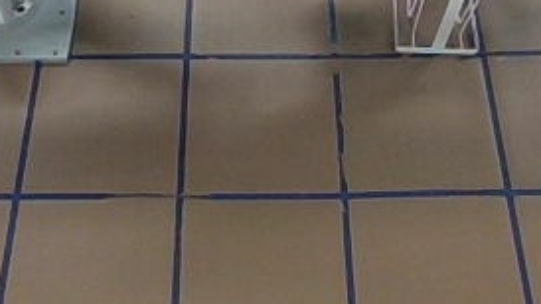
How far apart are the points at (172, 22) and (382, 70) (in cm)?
35.4
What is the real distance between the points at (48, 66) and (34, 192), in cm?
22.0
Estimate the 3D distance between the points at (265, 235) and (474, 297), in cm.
29.6
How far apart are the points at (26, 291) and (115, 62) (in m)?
0.38
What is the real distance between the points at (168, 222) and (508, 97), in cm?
55.6
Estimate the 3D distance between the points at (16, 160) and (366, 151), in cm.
52.4
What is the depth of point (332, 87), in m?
1.15
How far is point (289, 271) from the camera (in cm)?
100.6
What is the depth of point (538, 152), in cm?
108.9
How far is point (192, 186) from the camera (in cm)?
106.9
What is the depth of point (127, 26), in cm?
121.5
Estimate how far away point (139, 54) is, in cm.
118.4
